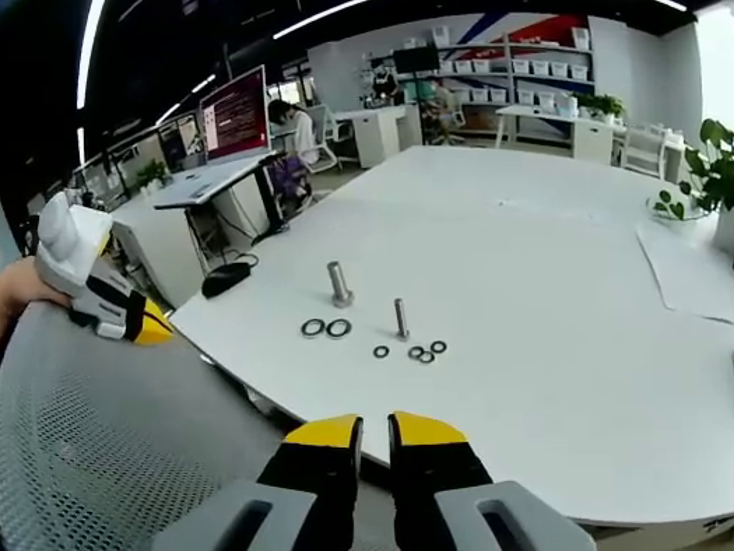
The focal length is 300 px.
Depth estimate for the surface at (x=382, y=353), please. About 34.5 cm.
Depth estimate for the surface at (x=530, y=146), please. About 400.9 cm.
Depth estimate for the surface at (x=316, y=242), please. About 60.3 cm.
